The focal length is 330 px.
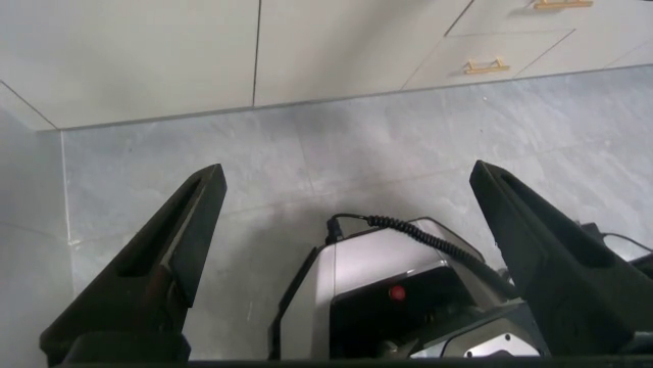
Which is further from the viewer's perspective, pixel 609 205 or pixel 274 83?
pixel 609 205

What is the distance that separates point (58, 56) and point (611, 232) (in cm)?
150.5

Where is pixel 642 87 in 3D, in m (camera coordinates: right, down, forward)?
(1.308, -0.424, 1.350)

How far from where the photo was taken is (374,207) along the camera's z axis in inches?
35.55

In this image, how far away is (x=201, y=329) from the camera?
2.369 feet

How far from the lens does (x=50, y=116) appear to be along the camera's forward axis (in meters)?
0.605

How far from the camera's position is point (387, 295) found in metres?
0.590

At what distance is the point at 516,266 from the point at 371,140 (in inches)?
34.11

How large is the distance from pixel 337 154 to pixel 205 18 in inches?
19.78

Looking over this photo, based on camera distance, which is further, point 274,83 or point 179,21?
point 274,83

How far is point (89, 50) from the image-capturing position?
491 mm

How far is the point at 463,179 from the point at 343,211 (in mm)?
400

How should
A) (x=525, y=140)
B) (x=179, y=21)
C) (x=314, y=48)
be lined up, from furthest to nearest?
(x=525, y=140) → (x=314, y=48) → (x=179, y=21)

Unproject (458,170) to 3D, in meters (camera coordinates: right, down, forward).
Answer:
(0.403, -0.060, 1.003)

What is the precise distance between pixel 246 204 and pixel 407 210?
43.6cm

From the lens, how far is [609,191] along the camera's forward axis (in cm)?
113.1

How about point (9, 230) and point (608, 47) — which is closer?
point (9, 230)

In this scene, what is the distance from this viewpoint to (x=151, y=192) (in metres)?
0.774

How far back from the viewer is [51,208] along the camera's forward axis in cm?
67.1

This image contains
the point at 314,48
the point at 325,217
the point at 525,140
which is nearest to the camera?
the point at 314,48

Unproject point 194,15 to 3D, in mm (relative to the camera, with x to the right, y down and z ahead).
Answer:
(-193, -257, 485)

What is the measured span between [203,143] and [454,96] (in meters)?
0.795

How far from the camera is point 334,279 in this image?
1.913 ft
